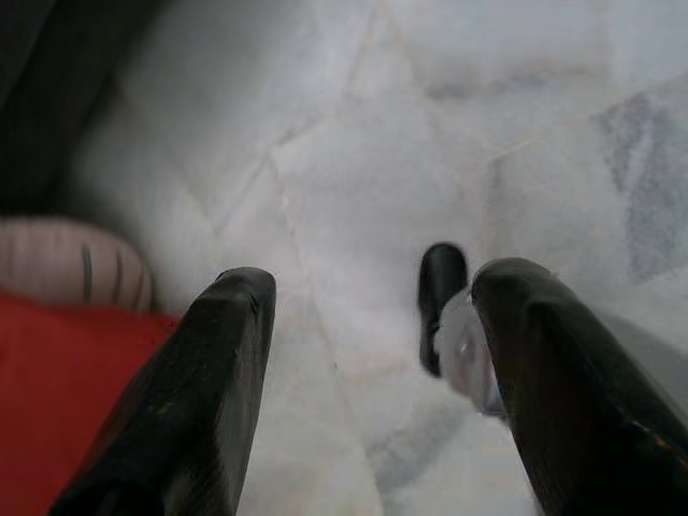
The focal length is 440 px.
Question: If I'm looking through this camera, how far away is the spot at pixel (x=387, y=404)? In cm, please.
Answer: 66.1 cm

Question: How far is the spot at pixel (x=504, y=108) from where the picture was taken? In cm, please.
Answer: 61.5 cm

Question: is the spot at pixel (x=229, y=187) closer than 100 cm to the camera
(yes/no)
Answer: yes

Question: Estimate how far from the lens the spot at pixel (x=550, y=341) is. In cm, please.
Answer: 6.9 cm

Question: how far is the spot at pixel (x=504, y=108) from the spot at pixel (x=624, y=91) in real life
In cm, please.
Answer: 16.2 cm

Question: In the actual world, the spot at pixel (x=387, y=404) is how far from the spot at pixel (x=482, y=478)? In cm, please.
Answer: 17.8 cm

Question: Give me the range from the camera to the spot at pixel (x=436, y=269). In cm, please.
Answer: 60.1 cm

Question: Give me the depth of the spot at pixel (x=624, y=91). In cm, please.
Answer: 59.7 cm

